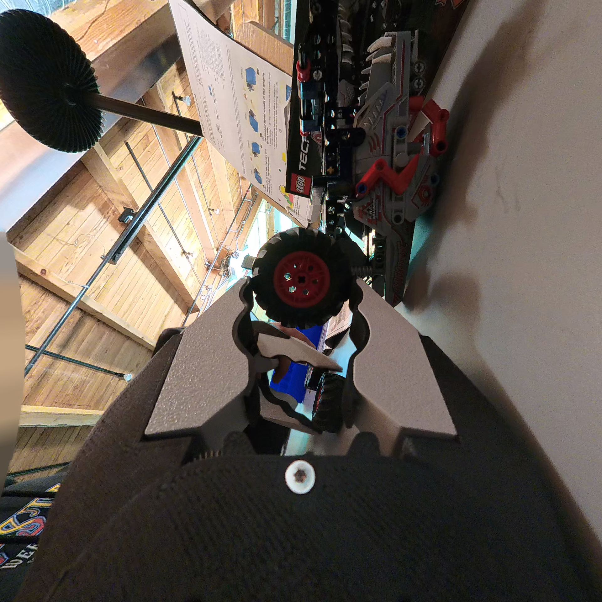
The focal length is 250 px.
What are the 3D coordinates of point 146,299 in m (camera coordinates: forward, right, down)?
(4.335, -2.651, -0.030)

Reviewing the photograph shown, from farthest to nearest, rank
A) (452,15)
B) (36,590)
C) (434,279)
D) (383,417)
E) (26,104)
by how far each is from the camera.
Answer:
(26,104) → (452,15) → (434,279) → (383,417) → (36,590)

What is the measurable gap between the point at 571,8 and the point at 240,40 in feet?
1.633

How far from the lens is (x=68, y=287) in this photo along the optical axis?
8.694 feet

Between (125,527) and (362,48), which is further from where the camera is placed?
(362,48)

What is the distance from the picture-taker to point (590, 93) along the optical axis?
0.235ft

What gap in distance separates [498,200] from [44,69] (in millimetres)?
1455

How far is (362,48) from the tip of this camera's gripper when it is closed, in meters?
0.241

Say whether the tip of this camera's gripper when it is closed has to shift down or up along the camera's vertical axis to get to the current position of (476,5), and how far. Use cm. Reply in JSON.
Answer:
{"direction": "up", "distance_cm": 19.7}

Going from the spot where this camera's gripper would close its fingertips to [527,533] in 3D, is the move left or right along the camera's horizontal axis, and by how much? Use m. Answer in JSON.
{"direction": "right", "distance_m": 0.041}

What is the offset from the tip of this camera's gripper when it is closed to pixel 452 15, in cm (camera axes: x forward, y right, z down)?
(5.5, 12.4, -22.0)

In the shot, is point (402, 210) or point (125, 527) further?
point (402, 210)

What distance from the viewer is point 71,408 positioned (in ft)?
11.031

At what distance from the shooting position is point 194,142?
146.72 inches

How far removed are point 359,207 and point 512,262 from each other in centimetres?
8.6

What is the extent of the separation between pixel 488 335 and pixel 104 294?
431.3 cm

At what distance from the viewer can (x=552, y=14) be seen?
0.097 m

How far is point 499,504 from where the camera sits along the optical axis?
4.9 centimetres

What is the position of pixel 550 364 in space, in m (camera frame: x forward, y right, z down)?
(0.062, 0.062, 0.016)

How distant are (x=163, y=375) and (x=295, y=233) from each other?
84mm

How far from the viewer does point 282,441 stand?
35.9 centimetres

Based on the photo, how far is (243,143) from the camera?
1.915 ft

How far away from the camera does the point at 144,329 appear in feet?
14.615

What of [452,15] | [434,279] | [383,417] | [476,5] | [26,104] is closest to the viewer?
[383,417]

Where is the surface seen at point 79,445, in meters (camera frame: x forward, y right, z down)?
(3.708, -3.252, 2.124)

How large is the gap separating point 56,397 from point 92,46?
3.636 metres

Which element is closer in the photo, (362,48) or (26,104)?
(362,48)
